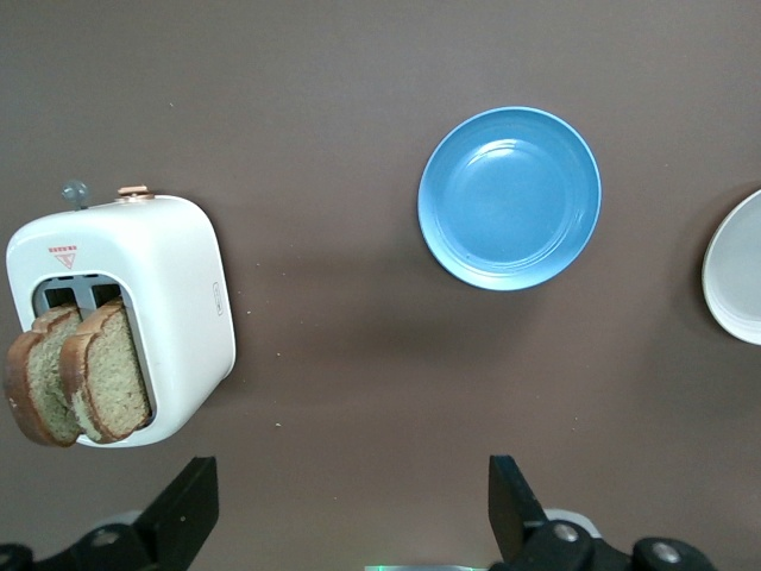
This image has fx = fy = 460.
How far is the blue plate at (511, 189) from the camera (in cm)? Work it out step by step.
Actual span ≈ 19.7 cm
Edge pixels: (510, 107), (510, 289)
Apparent span = 289 - 107 = 182 px
Depth = focal length × actual span / apparent span = 460 × 19.7 / 182 = 49.8 cm
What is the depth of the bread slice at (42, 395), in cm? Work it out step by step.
Actual span ≈ 10.1 cm
Edge pixels: (42, 315), (42, 443)
Apparent span = 443 - 315 = 128 px
Depth = focal length × actual span / apparent span = 460 × 10.1 / 128 = 36.3 cm
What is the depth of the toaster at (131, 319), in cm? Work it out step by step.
Actual span ≈ 21.7 cm
Edge pixels: (92, 207), (172, 433)
Apparent span = √((172 - 92)² + (433 - 207)²) = 240 px
Depth = focal length × actual span / apparent span = 460 × 21.7 / 240 = 41.6 cm
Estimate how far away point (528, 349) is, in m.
0.574
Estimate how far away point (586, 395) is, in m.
0.590
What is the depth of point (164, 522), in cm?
11.5
